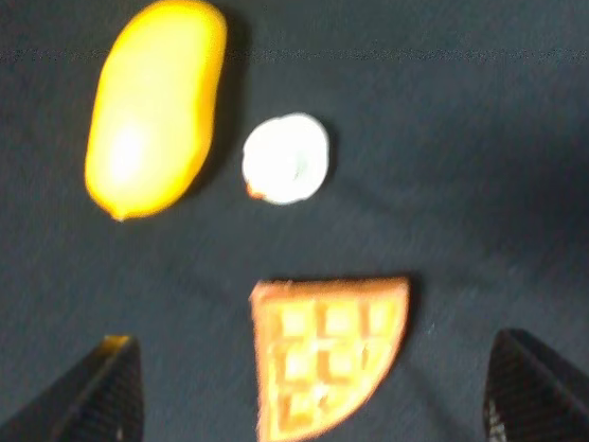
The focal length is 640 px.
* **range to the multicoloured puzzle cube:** Multicoloured puzzle cube not visible.
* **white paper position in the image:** Can't see any white paper.
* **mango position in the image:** (156, 106)
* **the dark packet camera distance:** No dark packet in this image.
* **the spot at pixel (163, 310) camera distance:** 36.3 cm.
